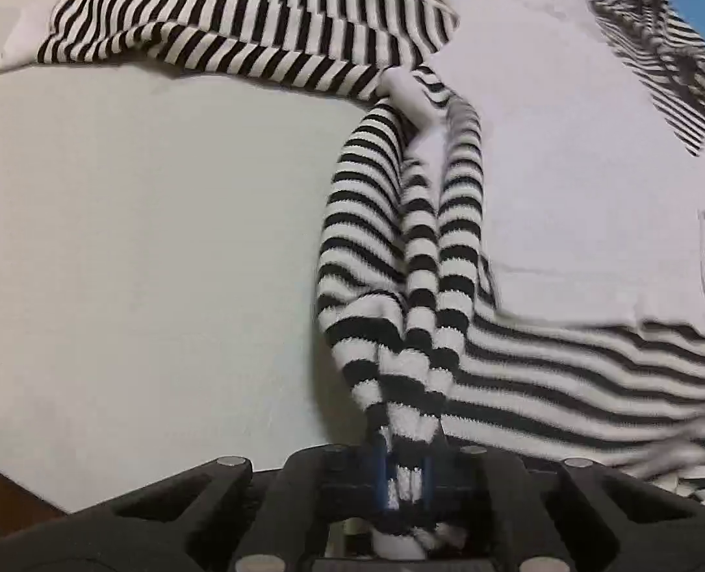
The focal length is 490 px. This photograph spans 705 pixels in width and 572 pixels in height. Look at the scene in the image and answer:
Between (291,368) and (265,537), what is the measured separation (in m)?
0.110

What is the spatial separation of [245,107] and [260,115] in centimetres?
1.1

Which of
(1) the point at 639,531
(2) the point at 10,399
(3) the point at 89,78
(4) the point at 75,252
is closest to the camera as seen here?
(1) the point at 639,531

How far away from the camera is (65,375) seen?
0.164 m

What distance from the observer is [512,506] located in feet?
0.242

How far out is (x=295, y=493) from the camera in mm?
82

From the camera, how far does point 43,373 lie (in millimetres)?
163

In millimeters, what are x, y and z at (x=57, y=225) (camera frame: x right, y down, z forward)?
(-139, -29, 194)

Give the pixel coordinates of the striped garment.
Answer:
(561, 150)

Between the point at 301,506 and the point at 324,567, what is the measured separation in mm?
19

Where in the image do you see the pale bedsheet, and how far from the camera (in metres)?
[114, 239], 0.194 metres

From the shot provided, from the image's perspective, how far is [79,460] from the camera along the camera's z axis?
15.0 centimetres

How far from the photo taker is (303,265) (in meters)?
0.197

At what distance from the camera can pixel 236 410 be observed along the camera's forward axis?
0.544 feet

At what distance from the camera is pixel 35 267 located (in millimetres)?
183

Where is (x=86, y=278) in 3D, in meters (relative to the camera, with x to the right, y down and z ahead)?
(-0.114, -0.005, 0.184)

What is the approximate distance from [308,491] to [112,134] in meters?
0.217

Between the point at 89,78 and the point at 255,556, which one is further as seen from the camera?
the point at 89,78

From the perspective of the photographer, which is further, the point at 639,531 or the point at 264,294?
the point at 264,294
